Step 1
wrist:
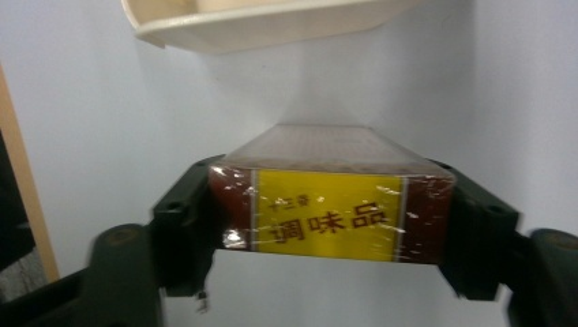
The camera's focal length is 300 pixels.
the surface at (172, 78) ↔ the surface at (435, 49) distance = 16.4 cm
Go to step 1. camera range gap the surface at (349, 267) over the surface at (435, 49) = 3.2 cm
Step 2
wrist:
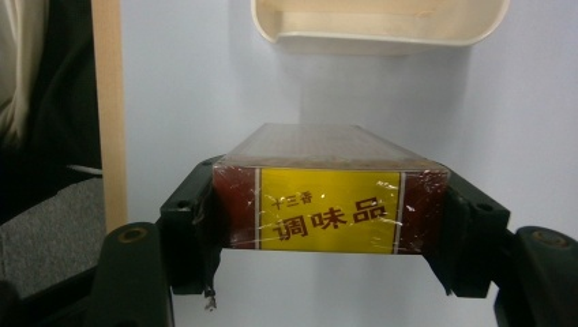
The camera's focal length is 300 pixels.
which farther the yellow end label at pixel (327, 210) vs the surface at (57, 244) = the surface at (57, 244)
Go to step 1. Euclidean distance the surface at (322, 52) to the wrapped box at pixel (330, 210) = 13.6 cm
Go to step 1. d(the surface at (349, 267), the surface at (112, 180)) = 17.7 cm
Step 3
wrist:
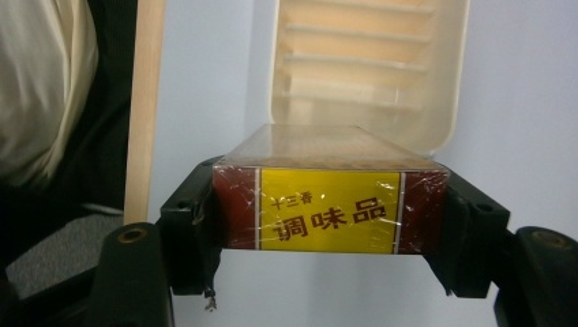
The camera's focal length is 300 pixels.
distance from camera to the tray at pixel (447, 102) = 22.8 cm
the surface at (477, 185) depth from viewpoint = 32.3 cm
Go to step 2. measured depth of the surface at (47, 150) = 33.4 cm
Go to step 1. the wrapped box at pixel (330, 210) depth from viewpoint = 7.1 cm
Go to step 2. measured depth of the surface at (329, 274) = 28.8 cm
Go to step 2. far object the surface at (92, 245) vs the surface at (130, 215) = the surface at (92, 245)
